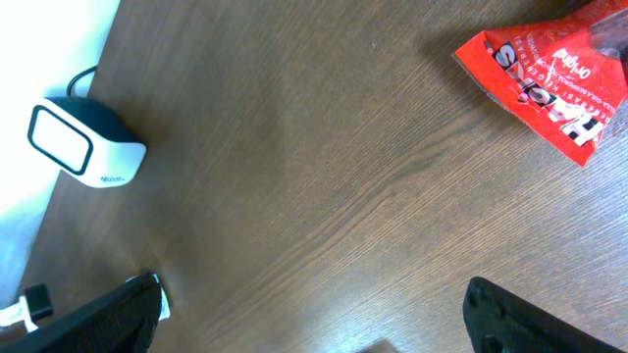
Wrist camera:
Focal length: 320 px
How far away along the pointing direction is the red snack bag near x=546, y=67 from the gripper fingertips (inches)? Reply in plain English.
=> 5.9 in in the pointing direction.
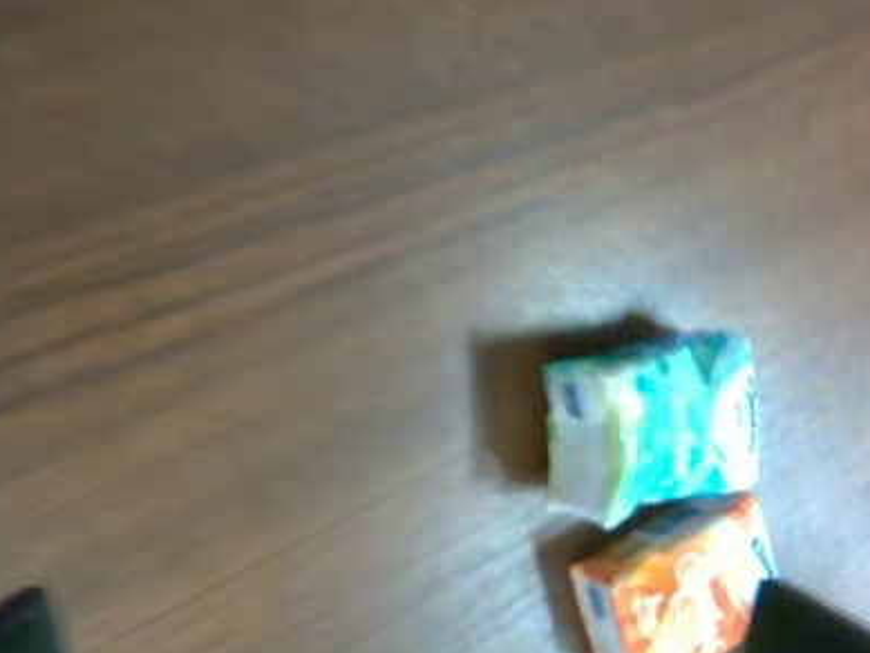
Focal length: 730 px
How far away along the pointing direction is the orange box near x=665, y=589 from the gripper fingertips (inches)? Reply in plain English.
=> 4.8 in in the pointing direction.
